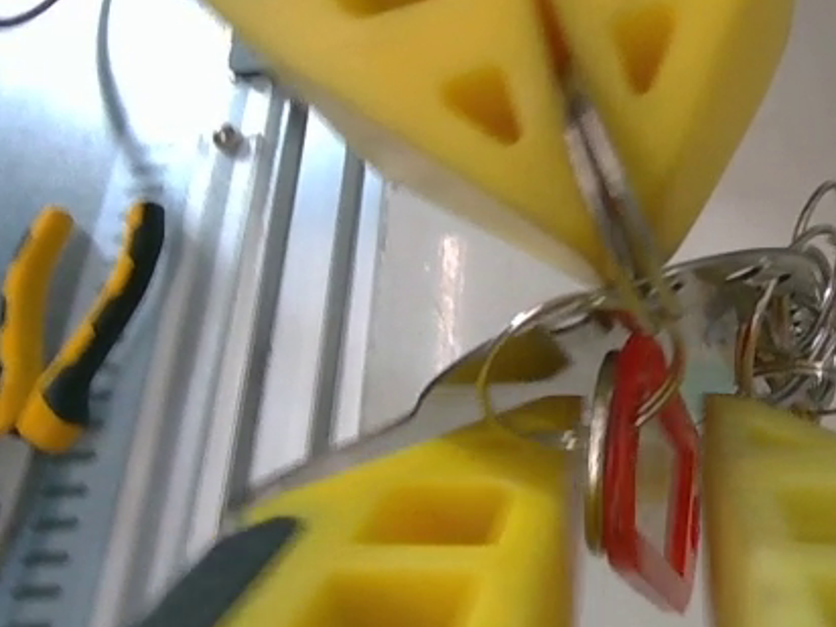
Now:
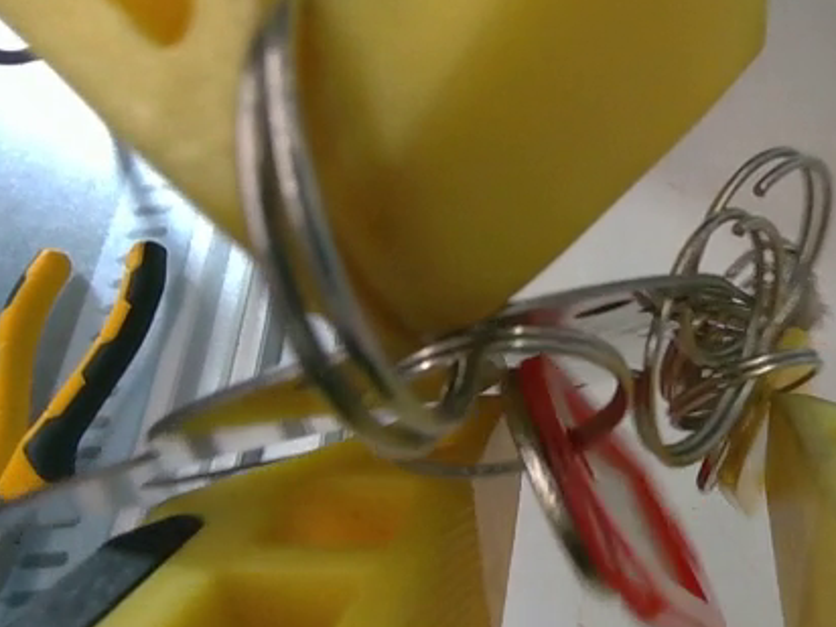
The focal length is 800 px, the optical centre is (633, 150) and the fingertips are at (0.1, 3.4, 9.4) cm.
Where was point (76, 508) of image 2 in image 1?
[92, 445]
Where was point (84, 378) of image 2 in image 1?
[94, 329]
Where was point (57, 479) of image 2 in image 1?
[74, 420]
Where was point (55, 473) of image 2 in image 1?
[71, 414]
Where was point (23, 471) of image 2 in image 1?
[41, 413]
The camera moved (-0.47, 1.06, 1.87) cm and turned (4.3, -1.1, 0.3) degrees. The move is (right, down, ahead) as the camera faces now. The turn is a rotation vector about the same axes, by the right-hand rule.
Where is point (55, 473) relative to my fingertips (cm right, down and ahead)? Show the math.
In image 1: (71, 414)
Lens distortion: small
Corrected for the turn = (71, 414) rotated by (-4.3, 1.1, -0.3) degrees = (80, 481)
Disparity in x = 80 − 55 = 25 px
Pixels from centre = 80 − 633 = -553 px
Depth = (focal length × move right − pixels from centre × move ahead) / disparity = (800 × (-0.47) − (-553) × 1.87) / 25 = (-376 − (-1034.11)) / 25 = 658.11 / 25 = 26.3 cm
Right of the camera ≈ -19.3 cm
Down from the camera ≈ 10.7 cm
From the fingertips = (right, down, depth) − fingertips = (-19.3, 10.7, 26.3) − (0.1, 3.4, 9.4) = (-19.4, 7.3, 16.9) cm
Between the fingers? no
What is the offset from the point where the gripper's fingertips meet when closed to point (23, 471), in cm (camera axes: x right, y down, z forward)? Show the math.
In image 1: (41, 413)
Lens distortion: small
Corrected for the turn = (41, 413) rotated by (-4.3, 1.1, -0.3) degrees = (50, 480)
Disparity in x = 50 − 23 = 27 px
Pixels from centre = 50 − 633 = -583 px
Depth = (focal length × move right − pixels from centre × move ahead) / disparity = (800 × (-0.47) − (-583) × 1.87) / 27 = (-376 − (-1090.21)) / 27 = 714.21 / 27 = 26.5 cm
Right of the camera ≈ -20.5 cm
Down from the camera ≈ 10.7 cm
From the fingertips = (right, down, depth) − fingertips = (-20.5, 10.7, 26.5) − (0.1, 3.4, 9.4) = (-20.6, 7.3, 17.1) cm
Between the fingers? no
